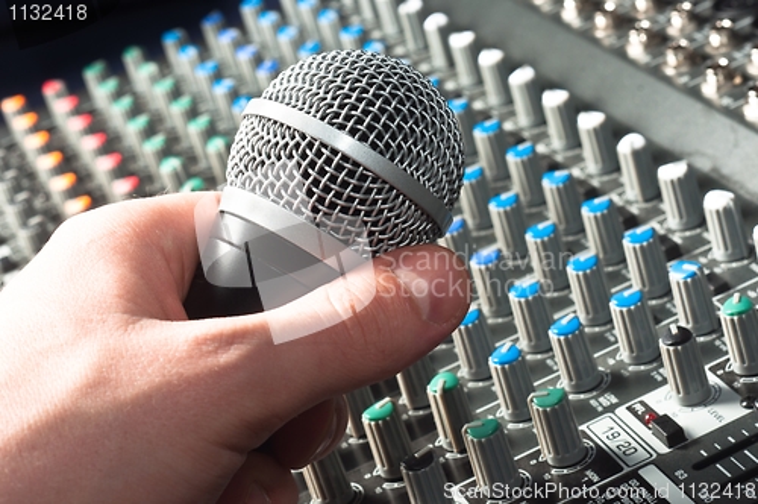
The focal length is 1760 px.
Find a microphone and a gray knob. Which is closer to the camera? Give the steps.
Microphone: at (328, 181), depth ≈ 34.3 cm
Gray knob: at (387, 437), depth ≈ 40.7 cm
Comparison: 34.3 < 40.7
Closer to the camera: microphone
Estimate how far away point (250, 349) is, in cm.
32.8
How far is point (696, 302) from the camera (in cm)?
40.5
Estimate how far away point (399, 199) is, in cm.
34.7
